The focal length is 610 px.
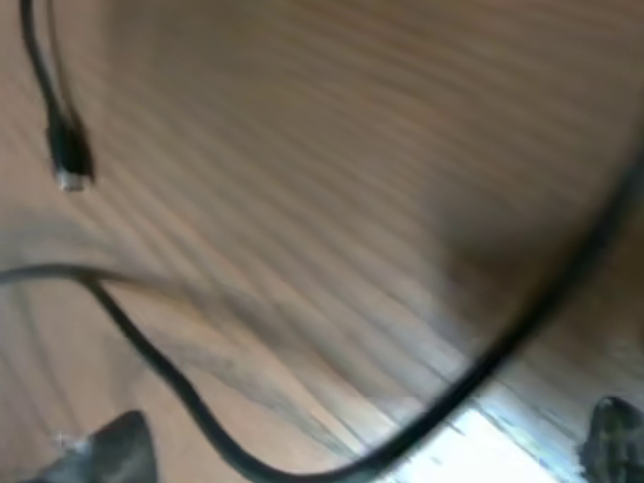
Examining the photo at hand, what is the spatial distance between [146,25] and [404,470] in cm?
16.3

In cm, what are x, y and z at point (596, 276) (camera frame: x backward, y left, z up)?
(-11.7, -5.4, -0.7)

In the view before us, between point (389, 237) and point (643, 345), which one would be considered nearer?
point (643, 345)

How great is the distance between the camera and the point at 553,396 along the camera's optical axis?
121 mm

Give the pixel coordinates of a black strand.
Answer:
(527, 312)

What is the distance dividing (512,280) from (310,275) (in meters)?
0.055

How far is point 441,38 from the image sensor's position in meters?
0.140

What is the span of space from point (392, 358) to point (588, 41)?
8.2cm

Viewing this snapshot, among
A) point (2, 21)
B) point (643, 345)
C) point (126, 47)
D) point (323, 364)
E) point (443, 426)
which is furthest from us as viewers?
point (2, 21)

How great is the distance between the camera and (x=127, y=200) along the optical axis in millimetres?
210

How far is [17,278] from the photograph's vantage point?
25.3cm

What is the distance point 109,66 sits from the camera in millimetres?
219

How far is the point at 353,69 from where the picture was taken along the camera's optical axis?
6.09 inches

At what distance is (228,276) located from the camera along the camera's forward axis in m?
0.179

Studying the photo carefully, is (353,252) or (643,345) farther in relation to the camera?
(353,252)

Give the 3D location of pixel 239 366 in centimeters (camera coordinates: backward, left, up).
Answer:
(-17.5, 2.3, -3.6)

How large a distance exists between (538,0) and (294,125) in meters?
0.069

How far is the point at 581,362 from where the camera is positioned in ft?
0.387
